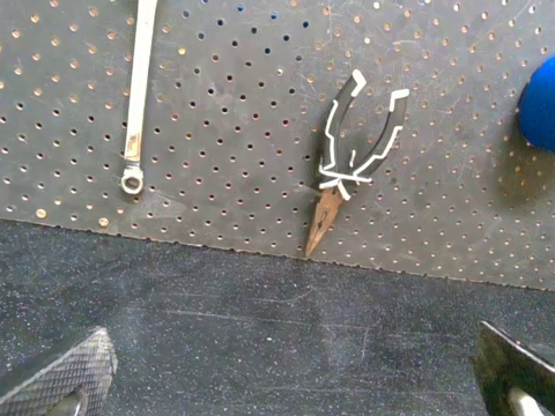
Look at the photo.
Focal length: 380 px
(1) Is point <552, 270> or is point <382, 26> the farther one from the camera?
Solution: point <552, 270>
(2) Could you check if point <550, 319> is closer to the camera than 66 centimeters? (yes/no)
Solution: yes
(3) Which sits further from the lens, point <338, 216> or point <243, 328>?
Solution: point <338, 216>
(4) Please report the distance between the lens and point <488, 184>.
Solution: ~36.0 centimeters
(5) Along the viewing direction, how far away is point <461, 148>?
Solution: ~34.3 centimeters
